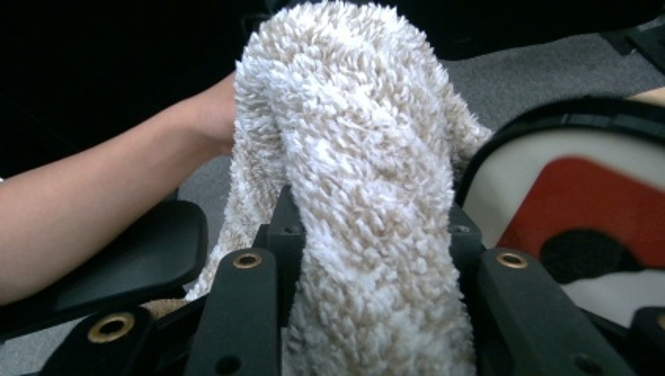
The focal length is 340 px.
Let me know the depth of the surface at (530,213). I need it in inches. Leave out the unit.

3.4

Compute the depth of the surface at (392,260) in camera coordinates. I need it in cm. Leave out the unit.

7.1

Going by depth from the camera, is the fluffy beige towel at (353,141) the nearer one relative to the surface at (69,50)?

yes

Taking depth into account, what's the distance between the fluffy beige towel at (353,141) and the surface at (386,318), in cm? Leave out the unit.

4.0

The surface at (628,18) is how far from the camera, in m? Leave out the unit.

1.013

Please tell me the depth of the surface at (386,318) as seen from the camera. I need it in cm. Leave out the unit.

6.7

